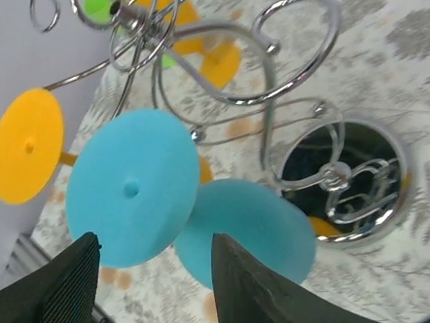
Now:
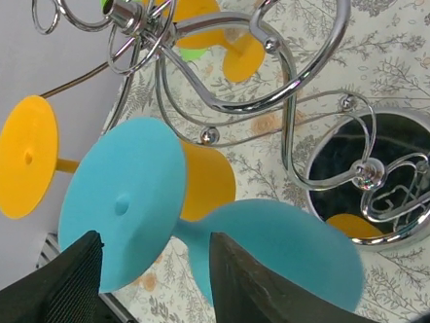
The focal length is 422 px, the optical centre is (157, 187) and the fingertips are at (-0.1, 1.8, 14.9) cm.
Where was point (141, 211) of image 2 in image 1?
[153, 194]
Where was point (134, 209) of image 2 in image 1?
[145, 193]
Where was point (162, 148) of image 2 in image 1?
[172, 137]
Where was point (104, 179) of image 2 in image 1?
[112, 165]
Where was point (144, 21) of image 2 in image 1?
[148, 23]
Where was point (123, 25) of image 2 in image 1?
[128, 26]
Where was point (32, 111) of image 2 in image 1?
[35, 103]
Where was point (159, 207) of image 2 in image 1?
[172, 191]
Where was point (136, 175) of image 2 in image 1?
[144, 161]
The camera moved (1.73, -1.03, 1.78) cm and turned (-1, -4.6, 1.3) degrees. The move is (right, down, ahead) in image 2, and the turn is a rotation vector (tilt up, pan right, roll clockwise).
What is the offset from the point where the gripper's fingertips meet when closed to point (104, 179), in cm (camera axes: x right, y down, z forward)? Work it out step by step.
In image 1: (112, 165)
Lens distortion: small
Without the rotation = (112, 165) rotated by (1, 4.6, -1.3) degrees = (145, 158)
Shift in x = 145 - 104 = 41 px
Pixels from centre = 145 - 157 = -12 px
Depth = (focal length * move right - pixels from centre * move ahead) / shift = (422 * 1.73 - (-12) * 1.78) / 41 = (730.06 - (-21.36)) / 41 = 751.42 / 41 = 18.3 cm
Right of the camera = (x - centre x) * depth / focal length = (104 - 157) * 18.3 / 422 = -2.3 cm
Down from the camera = (y - centre y) * depth / focal length = (179 - 187) * 18.3 / 422 = -0.3 cm
Offset = (right, down, depth) - fingertips = (-2.3, -0.3, 18.3) - (-0.1, 1.8, 14.9) = (-2.2, -2.1, 3.4) cm
Between the fingers? no
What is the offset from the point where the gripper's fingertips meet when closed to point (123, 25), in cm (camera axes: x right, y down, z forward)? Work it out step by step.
In image 1: (128, 26)
Lens distortion: small
Without the rotation = (128, 26) rotated by (1, 4.6, -1.3) degrees = (158, 18)
Shift in x = 158 - 123 = 35 px
Pixels from centre = 158 - 157 = 1 px
Depth = (focal length * move right - pixels from centre * move ahead) / shift = (422 * 1.73 - 1 * 1.78) / 35 = (730.06 - 1.78) / 35 = 728.28 / 35 = 20.8 cm
Right of the camera = (x - centre x) * depth / focal length = (123 - 157) * 20.8 / 422 = -1.7 cm
Down from the camera = (y - centre y) * depth / focal length = (25 - 187) * 20.8 / 422 = -8.0 cm
Offset = (right, down, depth) - fingertips = (-1.7, -8.0, 20.8) - (-0.1, 1.8, 14.9) = (-1.6, -9.8, 5.9) cm
Between the fingers? no
